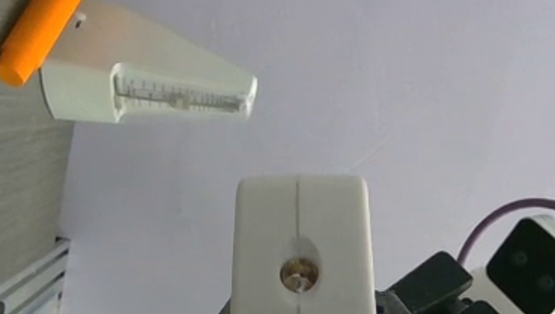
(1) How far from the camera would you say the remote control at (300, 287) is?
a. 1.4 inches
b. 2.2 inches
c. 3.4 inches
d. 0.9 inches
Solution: c.
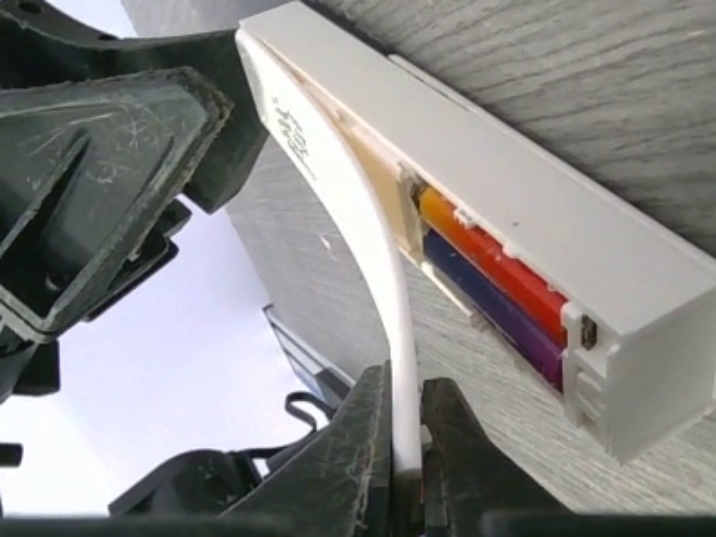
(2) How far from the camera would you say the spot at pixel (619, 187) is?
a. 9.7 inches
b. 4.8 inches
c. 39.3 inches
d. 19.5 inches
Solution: b.
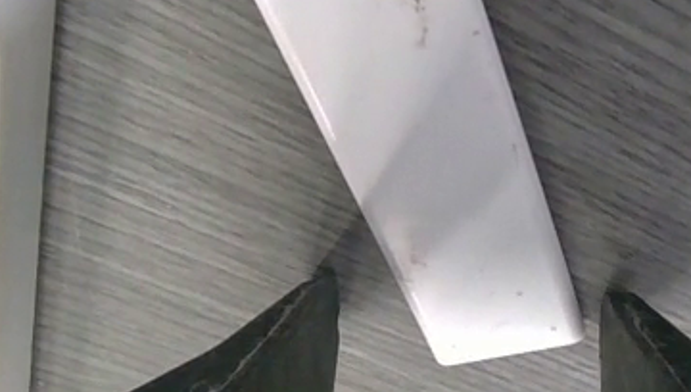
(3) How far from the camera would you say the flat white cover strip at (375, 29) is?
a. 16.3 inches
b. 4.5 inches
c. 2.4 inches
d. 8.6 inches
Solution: b.
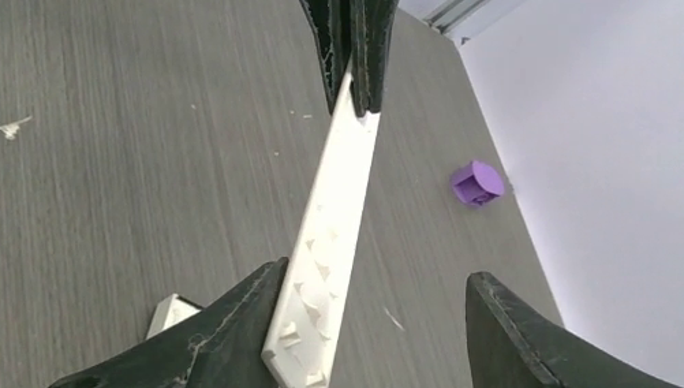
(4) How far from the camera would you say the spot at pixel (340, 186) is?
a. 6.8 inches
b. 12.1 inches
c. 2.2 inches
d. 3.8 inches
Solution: a.
